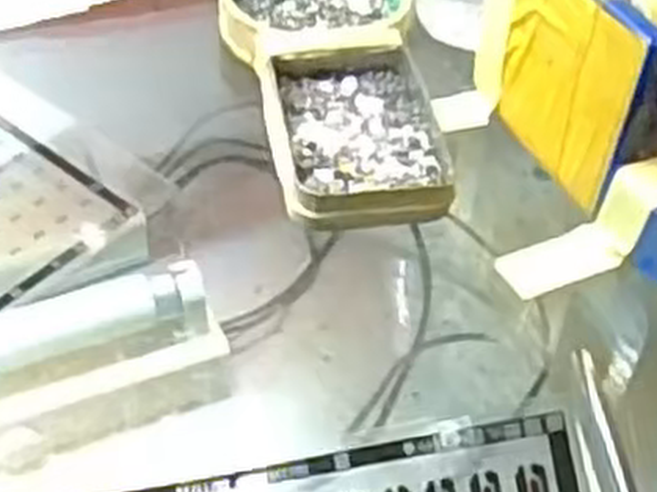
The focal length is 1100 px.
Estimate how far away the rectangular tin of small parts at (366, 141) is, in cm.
42.0
